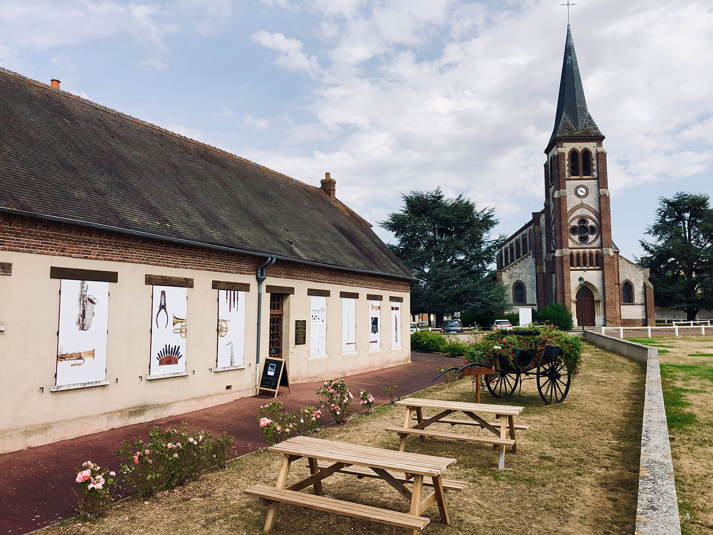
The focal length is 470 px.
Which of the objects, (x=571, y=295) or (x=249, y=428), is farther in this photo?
(x=571, y=295)

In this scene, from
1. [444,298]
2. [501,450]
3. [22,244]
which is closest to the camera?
[501,450]

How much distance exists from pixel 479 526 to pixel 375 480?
165cm

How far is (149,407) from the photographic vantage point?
29.0 feet

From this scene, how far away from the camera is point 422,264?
128 feet

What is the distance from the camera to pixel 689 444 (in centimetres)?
664

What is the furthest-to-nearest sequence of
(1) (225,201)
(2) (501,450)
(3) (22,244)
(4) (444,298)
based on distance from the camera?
(4) (444,298)
(1) (225,201)
(3) (22,244)
(2) (501,450)

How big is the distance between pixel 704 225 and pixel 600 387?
158 feet

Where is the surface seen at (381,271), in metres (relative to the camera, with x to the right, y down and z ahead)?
(0.92, 0.15, 17.16)

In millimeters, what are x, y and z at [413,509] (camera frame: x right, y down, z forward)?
(460, 1935, 3768)

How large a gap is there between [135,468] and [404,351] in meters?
14.6

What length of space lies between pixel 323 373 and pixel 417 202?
2807cm

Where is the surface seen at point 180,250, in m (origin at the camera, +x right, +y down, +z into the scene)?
(-3.65, -0.36, 9.72)

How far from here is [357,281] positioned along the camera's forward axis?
16000mm

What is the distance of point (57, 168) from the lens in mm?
8805

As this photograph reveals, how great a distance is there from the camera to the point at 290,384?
1238 centimetres

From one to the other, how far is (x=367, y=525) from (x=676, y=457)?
4.33m

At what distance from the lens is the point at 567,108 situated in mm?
43906

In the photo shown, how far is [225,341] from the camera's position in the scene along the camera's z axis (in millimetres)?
10672

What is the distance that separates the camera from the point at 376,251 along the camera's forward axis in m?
19.4

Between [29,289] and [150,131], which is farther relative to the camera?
[150,131]

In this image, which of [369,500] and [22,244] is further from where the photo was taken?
[22,244]

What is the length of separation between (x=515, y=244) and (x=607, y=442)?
2208 inches
